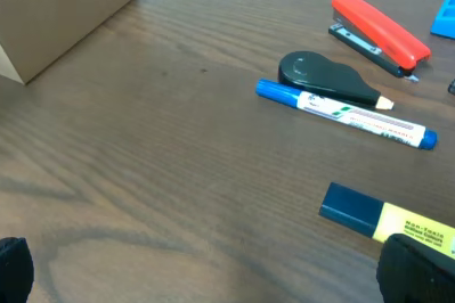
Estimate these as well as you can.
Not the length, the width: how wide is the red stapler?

36 mm

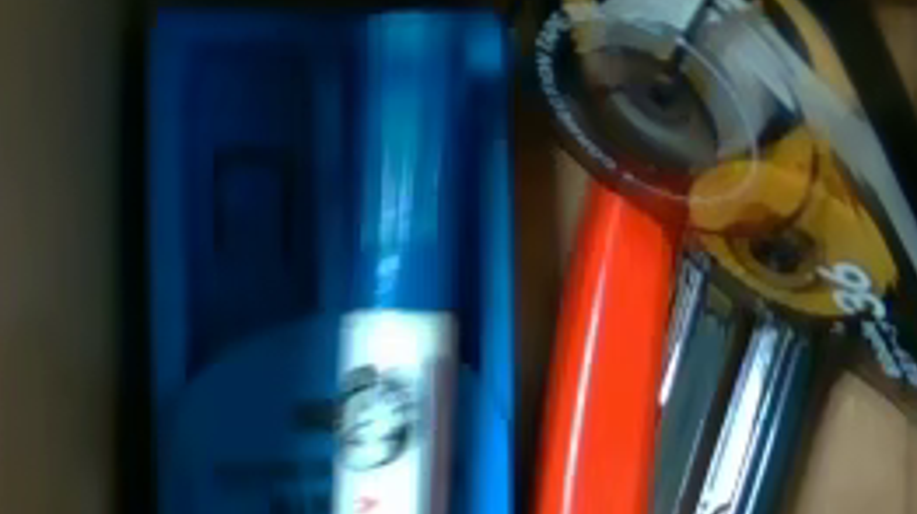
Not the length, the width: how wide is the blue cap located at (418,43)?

12 mm

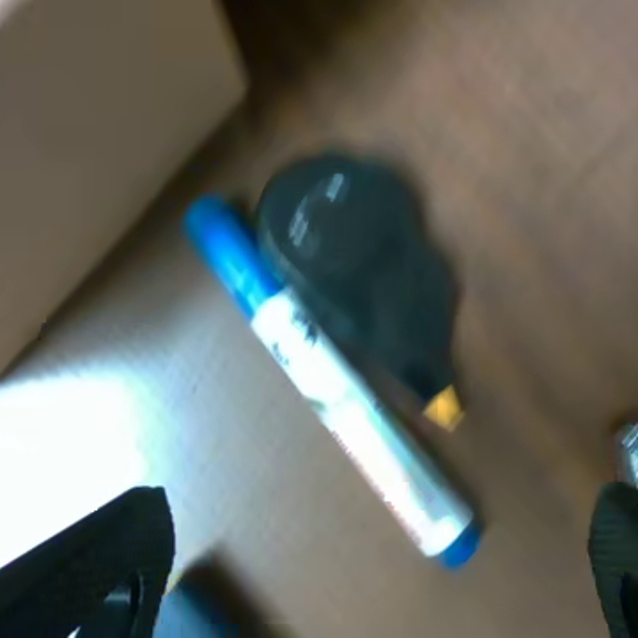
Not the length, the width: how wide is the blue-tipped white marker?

16 mm

